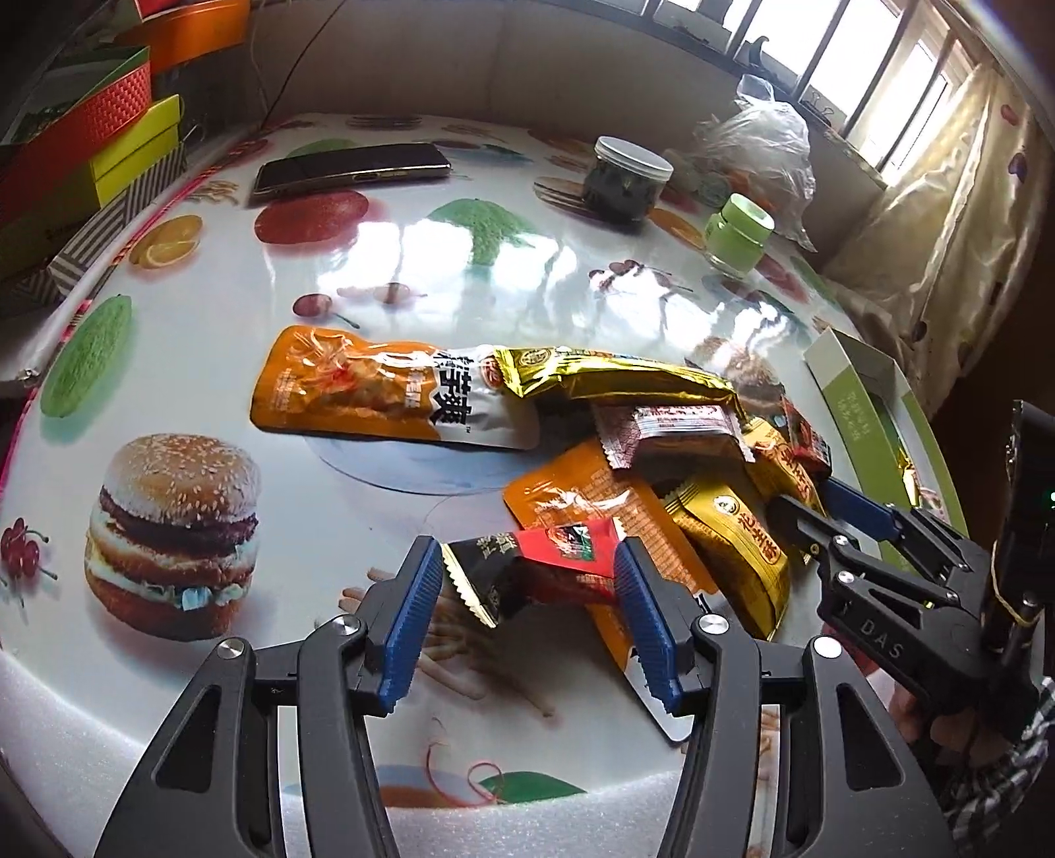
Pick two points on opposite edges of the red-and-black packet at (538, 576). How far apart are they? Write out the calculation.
True size ≈ 2.5 cm
Endpoints: (529, 528), (544, 603)
Apparent size = √((544 - 529)² + (603 - 528)²) = 76 px
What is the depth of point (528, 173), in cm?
31.8
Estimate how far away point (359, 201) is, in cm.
23.4
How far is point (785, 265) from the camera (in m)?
0.387
